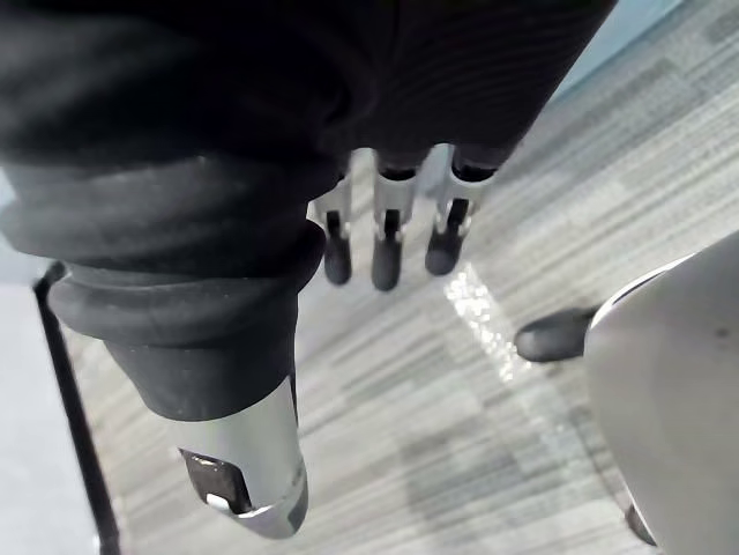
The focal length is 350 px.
Q1. Please report the distance between the lens and pixel <545, 142>. [millimetres] Just the number.
A1. 521

Q2. Distance between pixel <664, 152> and pixel <288, 420> please
[millimetres] Just the number.
A2. 604

Q3. Give the depth of pixel <288, 420> relative to the camera. [millimetres] Just the number.
A3. 80

Q4. Now determine: pixel <265, 468> or pixel <457, 315>, which is farther from the camera?
A4. pixel <457, 315>

Q5. How much depth separates pixel <672, 382> from pixel <664, 152> (millimetres)? Just the number.
A5. 305

Q6. What's the distance to pixel <438, 448> from the camera position (millimetres)? Just the number.
A6. 591

